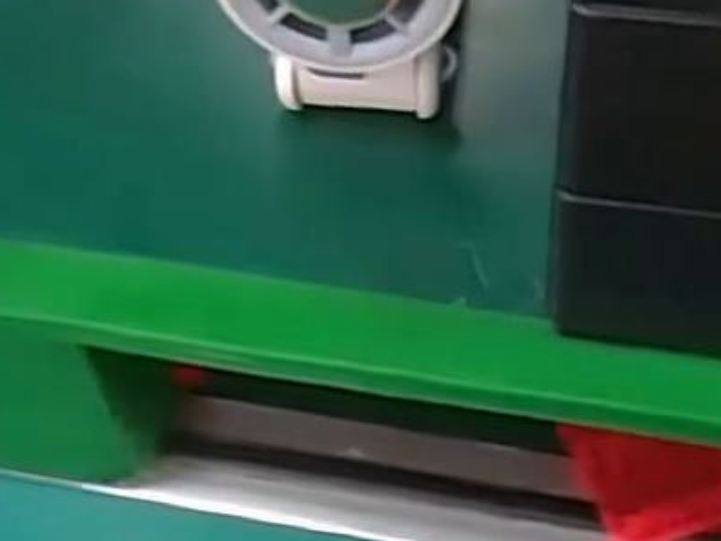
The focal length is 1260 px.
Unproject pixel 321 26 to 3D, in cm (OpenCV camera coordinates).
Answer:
(-1.0, -6.1, 31.6)

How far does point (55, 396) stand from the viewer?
0.37 meters

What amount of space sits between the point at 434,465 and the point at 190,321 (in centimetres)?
14.1

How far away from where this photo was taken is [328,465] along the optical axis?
438mm

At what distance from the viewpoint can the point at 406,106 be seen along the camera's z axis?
1.151 ft

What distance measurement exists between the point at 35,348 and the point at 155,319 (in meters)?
0.05

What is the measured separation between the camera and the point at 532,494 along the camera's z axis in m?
0.43

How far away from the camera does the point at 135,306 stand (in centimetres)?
32.3

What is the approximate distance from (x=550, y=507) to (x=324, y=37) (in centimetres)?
19.3

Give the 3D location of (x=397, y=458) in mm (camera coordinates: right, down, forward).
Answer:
(13, 64, 432)

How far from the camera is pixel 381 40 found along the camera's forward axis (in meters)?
0.32

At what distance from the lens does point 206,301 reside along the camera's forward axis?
1.044 feet

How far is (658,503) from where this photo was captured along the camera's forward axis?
0.39 meters

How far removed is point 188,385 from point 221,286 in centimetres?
12.4

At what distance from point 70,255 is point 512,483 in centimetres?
18.0

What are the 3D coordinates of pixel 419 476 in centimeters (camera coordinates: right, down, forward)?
(2.1, 7.1, 43.6)

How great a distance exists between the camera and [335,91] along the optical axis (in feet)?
1.16
